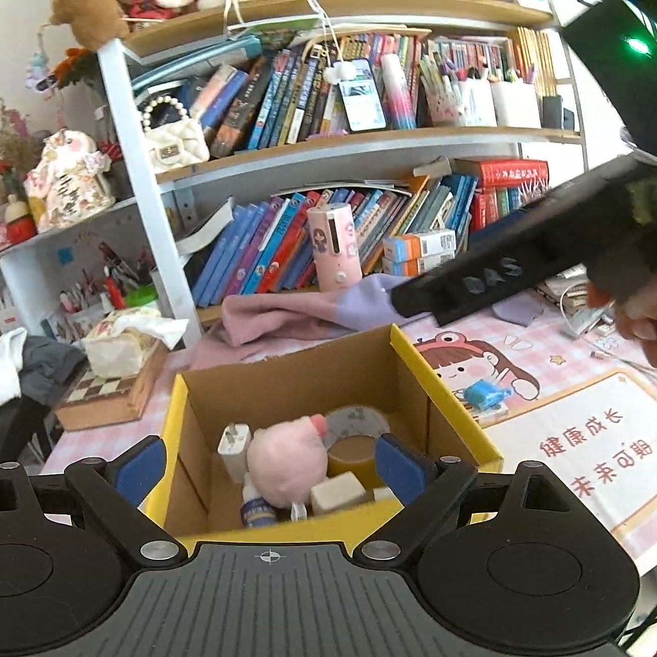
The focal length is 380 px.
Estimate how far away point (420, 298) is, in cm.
12.9
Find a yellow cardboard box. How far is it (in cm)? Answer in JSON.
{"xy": [375, 368], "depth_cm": 39.6}
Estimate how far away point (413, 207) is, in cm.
68.9
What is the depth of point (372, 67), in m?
0.552
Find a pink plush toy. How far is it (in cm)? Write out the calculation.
Location: (285, 453)
Edges: (249, 473), (327, 454)
Apparent size = √((327 - 249)² + (473 - 454)²) = 80 px
True size ≈ 6.9 cm
Distance from the camera = focal length × true size / apparent size = 380 × 6.9 / 80 = 32.8 cm
